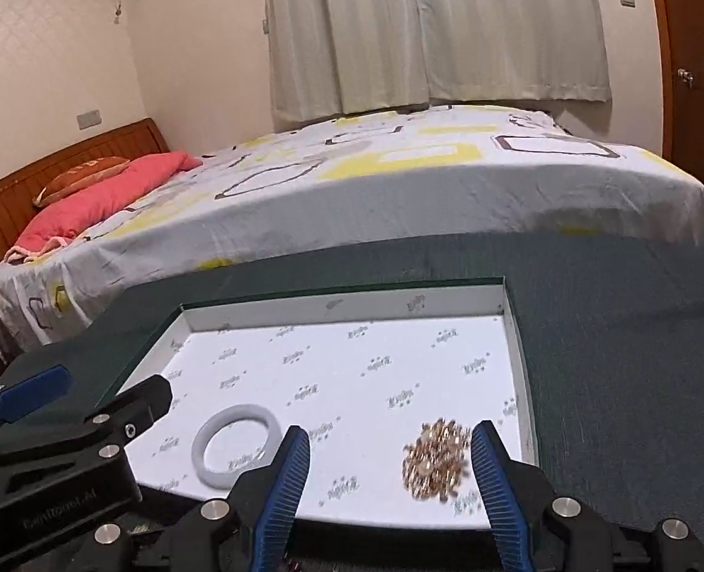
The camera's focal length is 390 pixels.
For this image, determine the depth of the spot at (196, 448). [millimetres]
~241 millimetres

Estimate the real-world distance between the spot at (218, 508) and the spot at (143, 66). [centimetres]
~265.7 centimetres

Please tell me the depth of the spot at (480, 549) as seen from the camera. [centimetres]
~14.3 centimetres

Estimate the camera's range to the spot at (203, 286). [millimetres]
~566 millimetres

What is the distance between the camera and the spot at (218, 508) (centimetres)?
~7.1 centimetres

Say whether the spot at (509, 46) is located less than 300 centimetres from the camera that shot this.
yes

